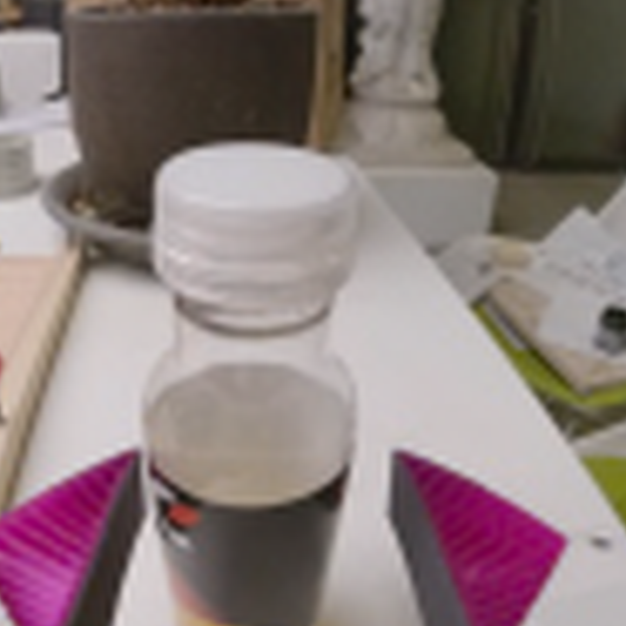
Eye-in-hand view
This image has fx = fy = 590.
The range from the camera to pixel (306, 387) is 4.7 inches.
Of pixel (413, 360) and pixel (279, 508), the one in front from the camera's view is pixel (279, 508).
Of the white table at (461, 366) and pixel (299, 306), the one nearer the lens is pixel (299, 306).
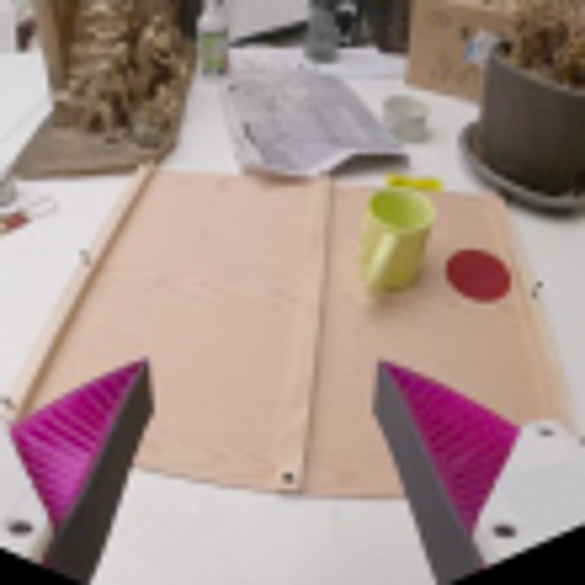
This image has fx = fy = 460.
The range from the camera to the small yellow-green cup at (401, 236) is 18.9 inches.
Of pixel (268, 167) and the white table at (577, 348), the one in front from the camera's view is the white table at (577, 348).
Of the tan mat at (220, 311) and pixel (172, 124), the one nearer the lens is the tan mat at (220, 311).
